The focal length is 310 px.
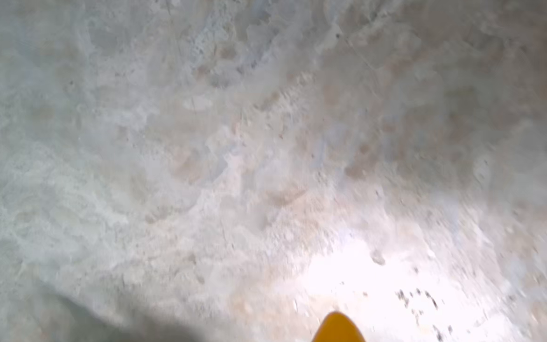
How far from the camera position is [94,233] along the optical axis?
23.3 centimetres

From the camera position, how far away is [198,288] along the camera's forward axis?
20.1 centimetres

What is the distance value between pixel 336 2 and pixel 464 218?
0.329 feet

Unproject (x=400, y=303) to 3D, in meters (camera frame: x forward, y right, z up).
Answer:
(0.143, 0.063, -0.061)

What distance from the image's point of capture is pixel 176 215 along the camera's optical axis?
197 millimetres

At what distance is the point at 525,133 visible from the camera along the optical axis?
0.351 feet

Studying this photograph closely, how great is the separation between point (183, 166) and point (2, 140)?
14.9 cm

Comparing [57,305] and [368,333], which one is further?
[57,305]

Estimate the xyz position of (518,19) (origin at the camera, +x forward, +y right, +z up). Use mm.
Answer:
(103, 88, 51)

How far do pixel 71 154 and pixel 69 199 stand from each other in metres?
0.031

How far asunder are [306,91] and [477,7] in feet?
0.240

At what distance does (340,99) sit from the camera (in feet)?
0.454

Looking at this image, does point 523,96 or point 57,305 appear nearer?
point 523,96

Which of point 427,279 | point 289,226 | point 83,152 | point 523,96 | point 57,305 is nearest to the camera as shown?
point 523,96

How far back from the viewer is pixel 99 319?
0.254 m

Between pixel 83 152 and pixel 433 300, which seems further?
pixel 83 152

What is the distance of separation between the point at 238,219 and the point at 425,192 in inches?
3.88

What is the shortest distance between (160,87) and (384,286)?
15.0 centimetres

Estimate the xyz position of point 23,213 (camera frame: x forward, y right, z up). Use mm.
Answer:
(264, -176, -31)

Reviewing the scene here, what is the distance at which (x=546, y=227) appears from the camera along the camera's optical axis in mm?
108

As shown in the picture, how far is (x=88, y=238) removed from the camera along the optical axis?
0.237 meters

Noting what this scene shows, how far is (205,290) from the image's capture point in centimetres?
19.9

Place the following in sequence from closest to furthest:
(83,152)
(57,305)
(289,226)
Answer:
(289,226)
(83,152)
(57,305)
